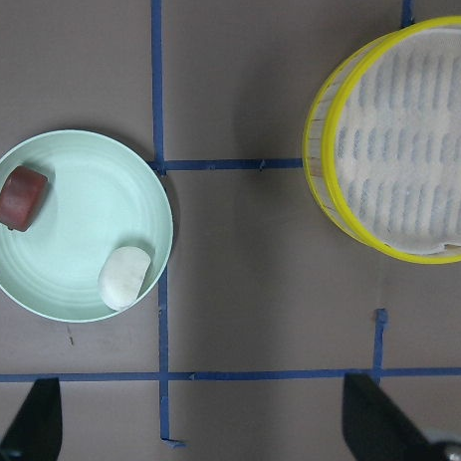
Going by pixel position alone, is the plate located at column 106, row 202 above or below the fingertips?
Above
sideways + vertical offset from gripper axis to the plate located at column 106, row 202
76 mm left, 42 mm up
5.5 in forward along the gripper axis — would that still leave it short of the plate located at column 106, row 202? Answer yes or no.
Yes
